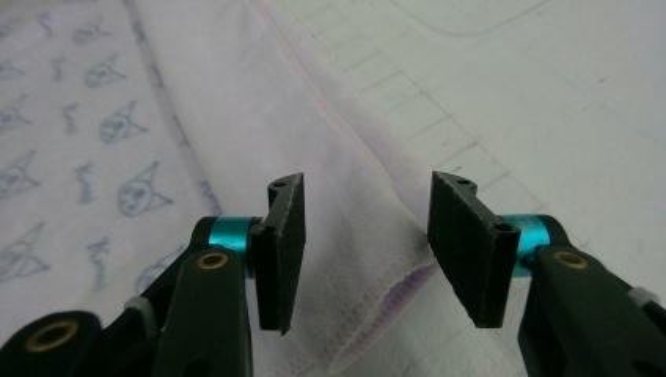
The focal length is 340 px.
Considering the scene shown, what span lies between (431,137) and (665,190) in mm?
90

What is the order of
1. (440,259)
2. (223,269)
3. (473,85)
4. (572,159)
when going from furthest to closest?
(473,85) > (572,159) > (440,259) > (223,269)

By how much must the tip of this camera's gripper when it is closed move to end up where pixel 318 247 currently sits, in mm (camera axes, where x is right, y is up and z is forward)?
(-14, -15, 14)

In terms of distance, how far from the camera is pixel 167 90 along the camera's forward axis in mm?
199

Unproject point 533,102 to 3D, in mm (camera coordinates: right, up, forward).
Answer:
(94, 40, 160)

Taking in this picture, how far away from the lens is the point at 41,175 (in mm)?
181

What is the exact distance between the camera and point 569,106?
0.513ft

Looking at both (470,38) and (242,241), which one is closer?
(242,241)

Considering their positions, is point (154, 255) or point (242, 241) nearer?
point (242, 241)

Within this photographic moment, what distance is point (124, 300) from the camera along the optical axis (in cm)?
13.9

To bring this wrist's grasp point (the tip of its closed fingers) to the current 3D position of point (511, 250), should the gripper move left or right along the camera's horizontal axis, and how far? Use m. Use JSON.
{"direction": "right", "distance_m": 0.027}

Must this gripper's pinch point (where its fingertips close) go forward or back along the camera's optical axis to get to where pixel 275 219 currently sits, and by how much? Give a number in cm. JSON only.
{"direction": "back", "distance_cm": 3.4}

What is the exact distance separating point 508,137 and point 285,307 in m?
0.13

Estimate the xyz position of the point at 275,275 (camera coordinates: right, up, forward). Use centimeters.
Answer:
(-1.2, -1.9, 7.3)

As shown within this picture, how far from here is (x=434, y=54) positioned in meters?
0.18

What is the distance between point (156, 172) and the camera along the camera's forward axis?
0.17 meters

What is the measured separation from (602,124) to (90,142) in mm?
256

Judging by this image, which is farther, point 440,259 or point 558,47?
point 558,47

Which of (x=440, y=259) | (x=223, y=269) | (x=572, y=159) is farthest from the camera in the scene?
(x=572, y=159)

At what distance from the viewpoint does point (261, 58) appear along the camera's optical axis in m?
0.20

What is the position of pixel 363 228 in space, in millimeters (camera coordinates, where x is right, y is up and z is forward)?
(11, -14, 118)

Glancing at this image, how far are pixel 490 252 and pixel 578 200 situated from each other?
0.300 feet

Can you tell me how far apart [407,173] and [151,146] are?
13.3 cm

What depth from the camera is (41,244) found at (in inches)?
6.25

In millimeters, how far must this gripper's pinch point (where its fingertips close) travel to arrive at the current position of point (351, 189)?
23

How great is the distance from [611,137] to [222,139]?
17.9 cm

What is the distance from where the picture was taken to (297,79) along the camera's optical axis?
182mm
